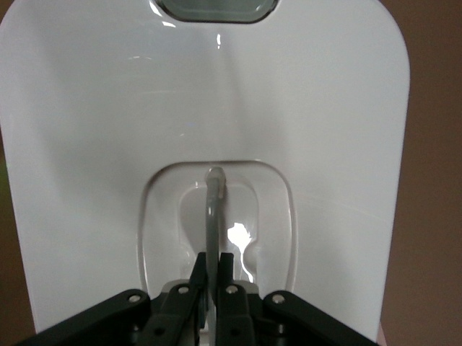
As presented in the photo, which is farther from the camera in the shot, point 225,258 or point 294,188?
point 294,188

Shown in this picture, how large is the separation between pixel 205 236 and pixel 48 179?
0.101m

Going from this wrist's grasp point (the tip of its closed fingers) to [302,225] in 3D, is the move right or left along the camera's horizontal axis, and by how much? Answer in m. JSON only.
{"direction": "right", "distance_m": 0.058}

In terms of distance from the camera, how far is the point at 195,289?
0.121m

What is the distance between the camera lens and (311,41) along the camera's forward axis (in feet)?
0.540

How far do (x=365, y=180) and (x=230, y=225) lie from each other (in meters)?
0.095

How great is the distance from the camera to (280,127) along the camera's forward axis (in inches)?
6.93

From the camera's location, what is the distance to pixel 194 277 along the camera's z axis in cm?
13.4

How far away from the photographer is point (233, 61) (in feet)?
0.534

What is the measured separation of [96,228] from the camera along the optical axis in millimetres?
179

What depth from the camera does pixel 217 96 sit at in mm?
167

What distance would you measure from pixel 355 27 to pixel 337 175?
0.297 ft

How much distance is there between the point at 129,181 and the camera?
0.576 ft

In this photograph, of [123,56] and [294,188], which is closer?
[123,56]

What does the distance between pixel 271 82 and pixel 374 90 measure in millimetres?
65

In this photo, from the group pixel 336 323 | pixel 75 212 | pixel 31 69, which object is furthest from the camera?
pixel 75 212

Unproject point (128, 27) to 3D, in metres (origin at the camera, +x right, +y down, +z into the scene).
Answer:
(-0.058, -0.082, 0.153)

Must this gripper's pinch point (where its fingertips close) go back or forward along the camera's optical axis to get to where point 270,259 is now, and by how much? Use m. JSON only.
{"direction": "forward", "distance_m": 0.030}

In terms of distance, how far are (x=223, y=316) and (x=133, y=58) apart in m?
0.142

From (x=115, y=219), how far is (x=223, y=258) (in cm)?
7.7

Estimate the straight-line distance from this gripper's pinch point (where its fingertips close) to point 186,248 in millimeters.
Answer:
33

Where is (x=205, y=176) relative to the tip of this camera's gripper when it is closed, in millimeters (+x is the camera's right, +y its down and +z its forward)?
(-7, -62, 14)

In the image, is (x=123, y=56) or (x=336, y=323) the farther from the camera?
(x=123, y=56)

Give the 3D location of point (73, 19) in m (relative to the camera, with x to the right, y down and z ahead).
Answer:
(-0.085, -0.083, 0.147)

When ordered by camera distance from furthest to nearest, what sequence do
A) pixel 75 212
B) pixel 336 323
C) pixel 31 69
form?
pixel 75 212, pixel 31 69, pixel 336 323

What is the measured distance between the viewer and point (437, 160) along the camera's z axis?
42.7 centimetres

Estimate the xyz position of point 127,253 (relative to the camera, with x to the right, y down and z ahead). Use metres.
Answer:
(-0.070, 0.051, 0.184)
